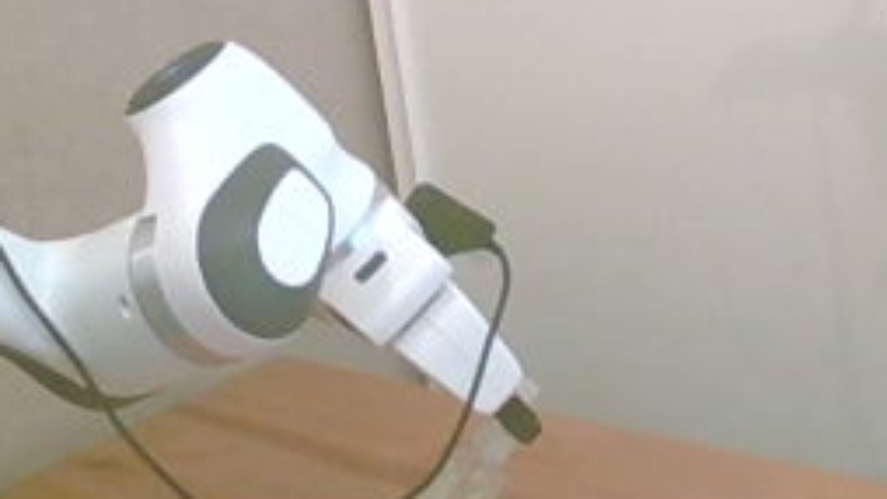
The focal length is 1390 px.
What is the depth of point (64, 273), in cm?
74.5
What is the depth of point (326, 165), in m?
0.786
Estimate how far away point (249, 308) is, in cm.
69.6
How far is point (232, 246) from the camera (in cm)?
69.2
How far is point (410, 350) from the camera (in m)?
0.780
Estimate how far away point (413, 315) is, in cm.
77.8
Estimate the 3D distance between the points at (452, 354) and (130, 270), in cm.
18.5
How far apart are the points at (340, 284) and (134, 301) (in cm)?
12.8
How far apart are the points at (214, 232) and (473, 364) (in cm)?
17.8
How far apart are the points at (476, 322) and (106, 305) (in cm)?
20.3
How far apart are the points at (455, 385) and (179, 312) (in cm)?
16.9
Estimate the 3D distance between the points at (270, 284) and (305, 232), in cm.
4.0
